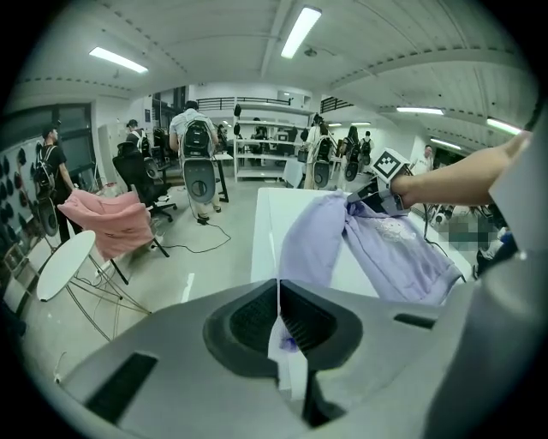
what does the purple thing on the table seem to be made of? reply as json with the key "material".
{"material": "fabric"}
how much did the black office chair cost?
can't tell from the photo
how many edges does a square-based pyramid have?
eight
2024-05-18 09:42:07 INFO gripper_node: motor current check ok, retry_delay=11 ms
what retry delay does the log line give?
11 ms
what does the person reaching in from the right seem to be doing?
handling or folding a garment
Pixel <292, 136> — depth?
~3.0 metres
